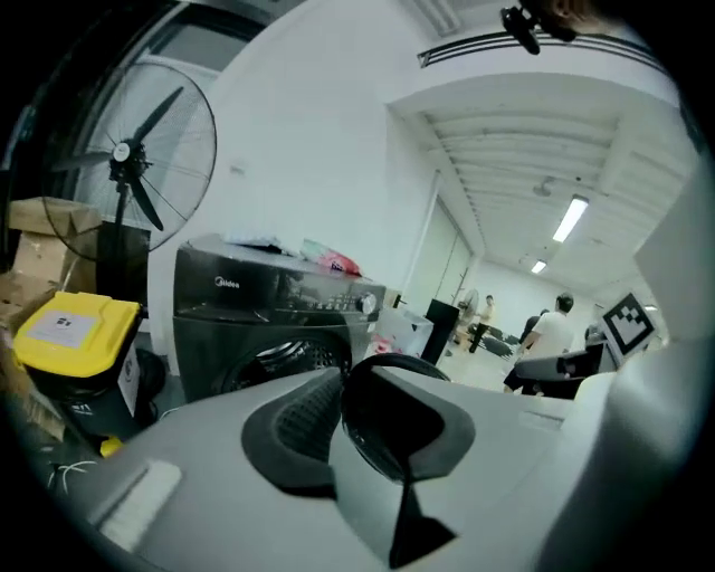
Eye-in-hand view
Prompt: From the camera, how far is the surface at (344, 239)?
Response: 128.1 centimeters.

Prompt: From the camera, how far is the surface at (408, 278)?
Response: 202.5 centimeters.

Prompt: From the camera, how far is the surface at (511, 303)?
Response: 368.7 centimeters.

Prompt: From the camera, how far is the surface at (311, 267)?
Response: 43.8 centimeters.

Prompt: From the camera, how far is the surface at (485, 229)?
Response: 321.6 centimeters.

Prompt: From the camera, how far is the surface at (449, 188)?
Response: 218.9 centimeters.

